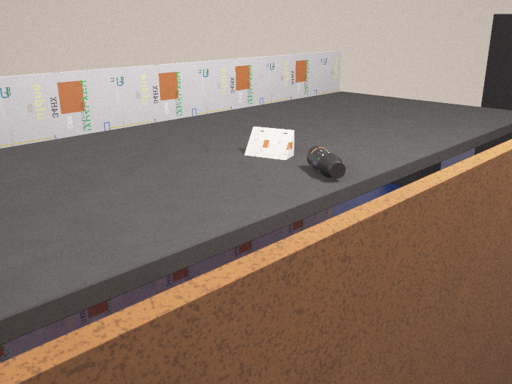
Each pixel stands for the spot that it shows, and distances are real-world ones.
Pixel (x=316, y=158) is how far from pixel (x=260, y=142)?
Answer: 0.19 metres
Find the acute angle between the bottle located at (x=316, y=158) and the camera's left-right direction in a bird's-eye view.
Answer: 76 deg
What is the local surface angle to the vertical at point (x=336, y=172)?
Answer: 0 deg
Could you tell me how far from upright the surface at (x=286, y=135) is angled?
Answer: 40 deg
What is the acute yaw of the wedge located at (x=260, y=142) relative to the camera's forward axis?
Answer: 64 deg
